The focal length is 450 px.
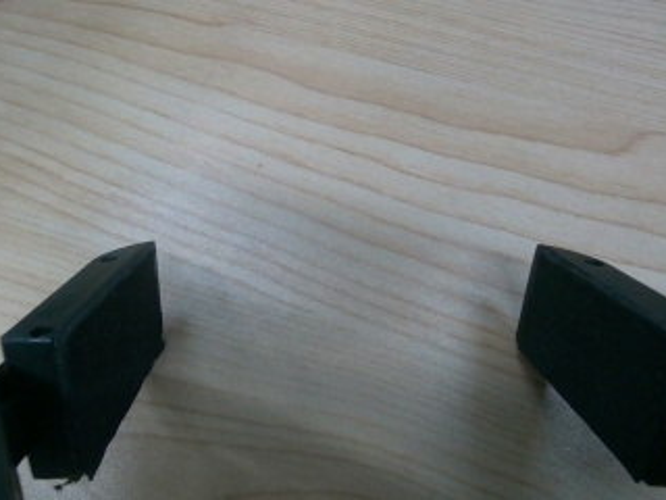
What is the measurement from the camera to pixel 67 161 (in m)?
0.12

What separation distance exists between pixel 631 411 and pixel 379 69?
112mm

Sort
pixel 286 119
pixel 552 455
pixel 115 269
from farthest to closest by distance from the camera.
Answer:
pixel 286 119 → pixel 552 455 → pixel 115 269

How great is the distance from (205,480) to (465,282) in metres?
0.07

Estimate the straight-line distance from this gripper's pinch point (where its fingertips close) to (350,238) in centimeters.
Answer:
1.1

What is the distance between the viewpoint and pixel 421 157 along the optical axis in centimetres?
12.7

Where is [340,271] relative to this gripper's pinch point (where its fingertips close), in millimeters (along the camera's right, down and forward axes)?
(2, -1, -3)

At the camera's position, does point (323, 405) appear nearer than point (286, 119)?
Yes

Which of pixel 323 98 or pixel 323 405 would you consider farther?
pixel 323 98

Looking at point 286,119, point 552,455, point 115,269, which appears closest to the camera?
point 115,269

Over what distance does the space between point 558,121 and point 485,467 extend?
0.10 meters

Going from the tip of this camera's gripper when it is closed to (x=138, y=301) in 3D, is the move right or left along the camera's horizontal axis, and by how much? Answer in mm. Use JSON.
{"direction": "left", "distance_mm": 33}

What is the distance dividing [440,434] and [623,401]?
0.04 meters

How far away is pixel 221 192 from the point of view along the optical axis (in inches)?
4.63

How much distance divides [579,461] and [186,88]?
137 millimetres

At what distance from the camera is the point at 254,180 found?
120mm

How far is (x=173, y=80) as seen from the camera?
13.5 centimetres

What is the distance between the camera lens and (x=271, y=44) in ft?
0.48

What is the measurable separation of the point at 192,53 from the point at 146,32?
1.9 centimetres

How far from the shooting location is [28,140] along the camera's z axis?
0.399 ft

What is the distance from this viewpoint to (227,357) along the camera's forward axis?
0.322 feet

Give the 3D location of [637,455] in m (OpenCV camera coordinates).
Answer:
(0.043, 0.029, 0.067)

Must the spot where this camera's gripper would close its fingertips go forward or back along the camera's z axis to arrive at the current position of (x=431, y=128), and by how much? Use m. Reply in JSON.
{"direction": "forward", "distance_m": 0.020}

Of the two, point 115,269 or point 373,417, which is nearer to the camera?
point 115,269

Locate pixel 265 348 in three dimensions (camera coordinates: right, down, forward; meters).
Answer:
(-0.015, 0.022, 0.100)

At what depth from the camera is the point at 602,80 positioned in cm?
14.6

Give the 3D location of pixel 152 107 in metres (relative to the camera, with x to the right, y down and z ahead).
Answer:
(-0.053, -0.042, 0.130)
